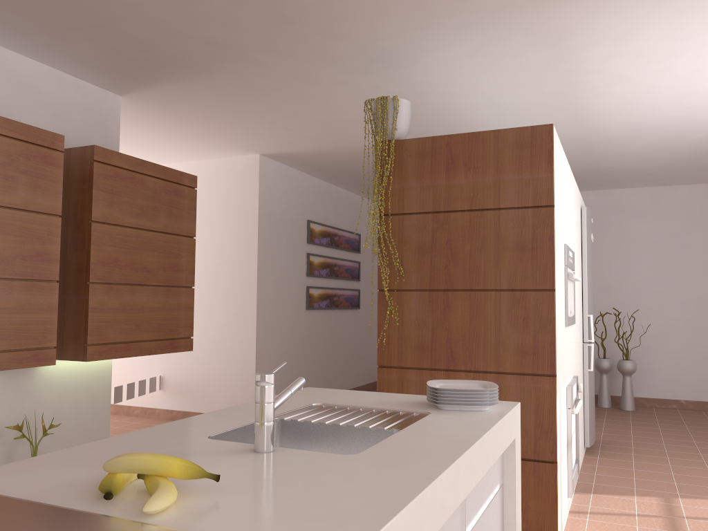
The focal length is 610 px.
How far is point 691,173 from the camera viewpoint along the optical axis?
249 inches

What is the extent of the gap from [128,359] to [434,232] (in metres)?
4.15

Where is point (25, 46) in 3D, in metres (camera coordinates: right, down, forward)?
(-1.77, -1.18, 3.31)

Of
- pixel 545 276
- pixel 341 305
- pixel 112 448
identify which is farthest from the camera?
pixel 341 305

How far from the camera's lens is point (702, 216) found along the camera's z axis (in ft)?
22.4

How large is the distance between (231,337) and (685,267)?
5020 millimetres

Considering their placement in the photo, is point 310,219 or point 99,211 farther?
point 310,219

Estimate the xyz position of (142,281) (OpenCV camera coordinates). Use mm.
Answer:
(-1287, 95, 3736)

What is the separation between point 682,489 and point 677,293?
3.63 meters

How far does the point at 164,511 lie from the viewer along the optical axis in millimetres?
966

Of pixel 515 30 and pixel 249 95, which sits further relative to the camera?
pixel 249 95

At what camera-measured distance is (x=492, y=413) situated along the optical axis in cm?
186

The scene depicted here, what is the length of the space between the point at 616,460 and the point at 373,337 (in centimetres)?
402

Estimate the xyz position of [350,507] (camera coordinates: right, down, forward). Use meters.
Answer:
(-0.01, 0.39, 0.99)

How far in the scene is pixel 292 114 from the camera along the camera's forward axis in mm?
4454

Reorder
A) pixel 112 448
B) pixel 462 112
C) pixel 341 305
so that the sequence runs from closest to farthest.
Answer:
pixel 112 448
pixel 462 112
pixel 341 305

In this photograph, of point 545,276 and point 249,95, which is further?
point 249,95

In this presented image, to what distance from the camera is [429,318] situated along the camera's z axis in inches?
123

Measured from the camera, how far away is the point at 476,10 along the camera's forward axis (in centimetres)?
286

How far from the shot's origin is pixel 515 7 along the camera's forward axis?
2.82m

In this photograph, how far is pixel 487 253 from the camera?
9.93 feet

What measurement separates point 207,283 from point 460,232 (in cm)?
334

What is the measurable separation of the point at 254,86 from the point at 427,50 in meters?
1.17
